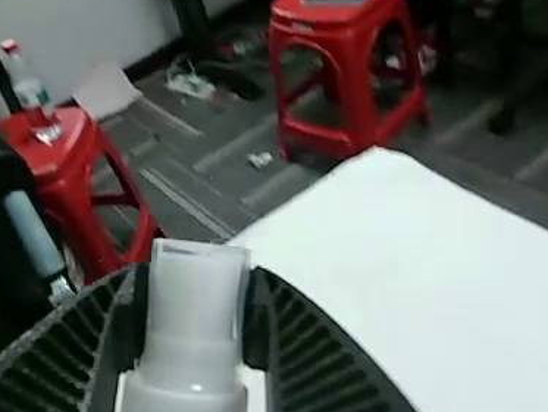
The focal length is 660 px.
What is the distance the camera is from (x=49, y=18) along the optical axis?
2.15 metres

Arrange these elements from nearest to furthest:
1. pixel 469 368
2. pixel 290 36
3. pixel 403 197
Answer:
pixel 469 368 < pixel 403 197 < pixel 290 36

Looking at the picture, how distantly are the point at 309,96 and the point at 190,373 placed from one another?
1920 millimetres

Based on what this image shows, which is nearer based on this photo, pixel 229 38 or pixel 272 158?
pixel 272 158

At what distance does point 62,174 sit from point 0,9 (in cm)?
103.4

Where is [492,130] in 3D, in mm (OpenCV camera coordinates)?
(559, -194, 1771)

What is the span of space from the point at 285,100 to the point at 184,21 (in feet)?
1.97

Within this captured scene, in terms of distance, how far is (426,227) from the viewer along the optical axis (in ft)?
1.90

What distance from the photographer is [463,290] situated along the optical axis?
0.52m

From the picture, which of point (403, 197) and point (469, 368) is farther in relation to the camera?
point (403, 197)

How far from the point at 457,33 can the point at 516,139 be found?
1.822 feet

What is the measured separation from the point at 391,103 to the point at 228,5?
0.78 metres

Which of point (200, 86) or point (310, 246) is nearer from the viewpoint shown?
point (310, 246)

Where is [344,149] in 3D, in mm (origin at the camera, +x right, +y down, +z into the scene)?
(181, -146, 1738)

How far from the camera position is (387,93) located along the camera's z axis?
76.46 inches

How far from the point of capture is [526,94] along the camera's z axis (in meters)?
1.85

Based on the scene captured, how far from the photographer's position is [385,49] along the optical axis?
72.63 inches

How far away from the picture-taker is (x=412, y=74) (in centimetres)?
176.6

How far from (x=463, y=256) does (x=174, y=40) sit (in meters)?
2.06

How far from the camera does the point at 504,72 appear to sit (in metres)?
1.94

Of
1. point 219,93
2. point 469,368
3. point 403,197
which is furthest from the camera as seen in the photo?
point 219,93

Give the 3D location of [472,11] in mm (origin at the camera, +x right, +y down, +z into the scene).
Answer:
(547, -541, 1918)

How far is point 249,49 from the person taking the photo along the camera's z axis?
91.47 inches
